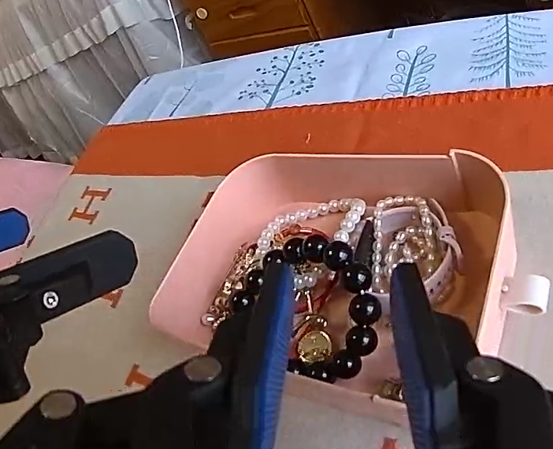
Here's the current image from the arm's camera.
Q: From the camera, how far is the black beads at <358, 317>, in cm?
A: It's roughly 21.8cm from the lens.
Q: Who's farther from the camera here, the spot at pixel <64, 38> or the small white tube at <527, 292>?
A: That's the spot at pixel <64, 38>.
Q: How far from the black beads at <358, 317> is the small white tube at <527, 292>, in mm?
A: It's about 77mm.
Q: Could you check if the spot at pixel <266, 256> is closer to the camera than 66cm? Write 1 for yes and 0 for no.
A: 1
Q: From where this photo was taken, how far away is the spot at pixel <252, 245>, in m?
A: The spot at pixel <252, 245> sits about 0.303m away.
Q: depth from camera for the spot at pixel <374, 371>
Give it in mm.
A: 230mm, roughly.
